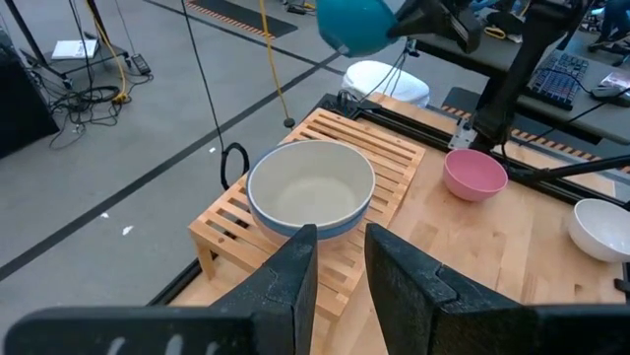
Input: what depth is the spot at pixel x=533, y=204 at
I need it in cm.
Output: 79.6 centimeters.
Input: Quick one: depth of the spot at pixel x=535, y=202? I need it in cm.
Output: 80.2 centimeters.
Input: What distance is the spot at pixel x=109, y=78 from the camera at? I need it in cm.
Output: 253.2 centimeters.
Input: Depth ordering question: the spot at pixel x=161, y=301 in front of the spot at pixel x=384, y=233 relative to the camera?
Output: No.
Input: Distance of the spot at pixel x=241, y=233 from the lens? I need it in cm.
Output: 46.9 centimeters.
Input: Checking: how far is the spot at pixel x=109, y=78 from the spot at pixel x=533, y=204? I need it in cm.
Output: 294.6 centimeters.
Input: Can you tell if the spot at pixel x=153, y=141 is more than 100 centimeters away from the camera?
Output: Yes.
